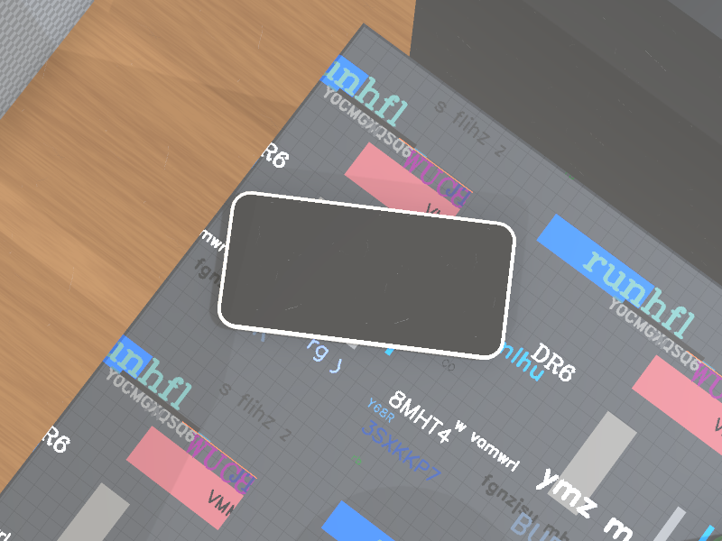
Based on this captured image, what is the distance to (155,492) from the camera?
2.984ft

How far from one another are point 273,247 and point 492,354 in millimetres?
133

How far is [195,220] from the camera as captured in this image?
5.463 ft

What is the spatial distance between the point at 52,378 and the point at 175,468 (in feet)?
2.507

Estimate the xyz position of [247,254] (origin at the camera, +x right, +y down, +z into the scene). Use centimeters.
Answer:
(-6.2, -0.9, 91.6)

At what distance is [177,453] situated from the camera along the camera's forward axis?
2.991 ft

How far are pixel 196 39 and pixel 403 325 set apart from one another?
0.840 m

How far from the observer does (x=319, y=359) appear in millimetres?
918

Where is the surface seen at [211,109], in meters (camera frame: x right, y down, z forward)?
(-0.150, -0.162, 1.678)

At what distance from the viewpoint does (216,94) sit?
168.0 cm

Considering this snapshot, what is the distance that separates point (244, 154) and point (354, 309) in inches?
30.74

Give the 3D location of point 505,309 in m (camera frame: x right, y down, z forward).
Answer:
(0.079, 0.021, 0.913)

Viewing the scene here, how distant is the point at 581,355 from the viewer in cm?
91.8

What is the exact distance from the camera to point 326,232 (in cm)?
91.7

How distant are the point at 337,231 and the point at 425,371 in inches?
3.60

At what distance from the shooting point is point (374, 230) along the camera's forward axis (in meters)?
0.917

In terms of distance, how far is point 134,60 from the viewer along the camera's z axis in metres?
1.684

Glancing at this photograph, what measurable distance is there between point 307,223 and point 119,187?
30.81 inches
